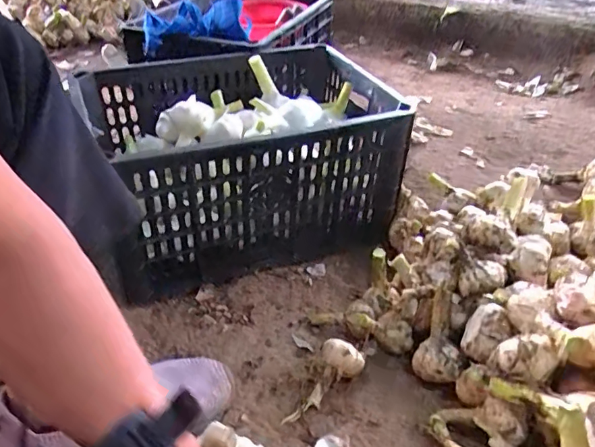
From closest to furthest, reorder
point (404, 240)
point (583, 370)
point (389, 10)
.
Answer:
point (583, 370) → point (404, 240) → point (389, 10)

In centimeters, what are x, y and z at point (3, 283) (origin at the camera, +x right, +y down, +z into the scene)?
(-16.0, 3.3, 26.4)

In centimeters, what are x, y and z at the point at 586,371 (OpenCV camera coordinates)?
(26.6, 13.6, 44.6)

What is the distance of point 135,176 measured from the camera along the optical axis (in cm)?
55.9

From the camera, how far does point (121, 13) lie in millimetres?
1628

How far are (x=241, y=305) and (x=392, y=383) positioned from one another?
226 mm

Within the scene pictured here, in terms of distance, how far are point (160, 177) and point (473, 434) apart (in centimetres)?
44.0

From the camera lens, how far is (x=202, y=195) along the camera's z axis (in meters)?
0.616

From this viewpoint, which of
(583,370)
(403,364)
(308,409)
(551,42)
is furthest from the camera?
(551,42)

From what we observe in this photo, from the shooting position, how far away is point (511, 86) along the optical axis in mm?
1089

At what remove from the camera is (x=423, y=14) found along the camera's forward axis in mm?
1090

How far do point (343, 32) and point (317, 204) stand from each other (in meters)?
0.912

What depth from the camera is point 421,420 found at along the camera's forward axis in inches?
20.19

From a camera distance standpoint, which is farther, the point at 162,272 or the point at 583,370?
the point at 162,272

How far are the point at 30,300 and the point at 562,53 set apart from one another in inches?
44.04

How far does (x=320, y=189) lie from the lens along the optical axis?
2.258 ft

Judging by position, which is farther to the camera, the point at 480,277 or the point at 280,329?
the point at 280,329

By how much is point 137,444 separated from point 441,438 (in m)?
0.331

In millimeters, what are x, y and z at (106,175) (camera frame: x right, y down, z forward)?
(-185, -47, 467)

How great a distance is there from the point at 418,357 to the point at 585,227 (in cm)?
32.9

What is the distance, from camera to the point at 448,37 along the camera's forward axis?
1134mm

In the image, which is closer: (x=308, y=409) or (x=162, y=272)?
(x=308, y=409)

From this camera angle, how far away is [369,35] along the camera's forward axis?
4.344 ft
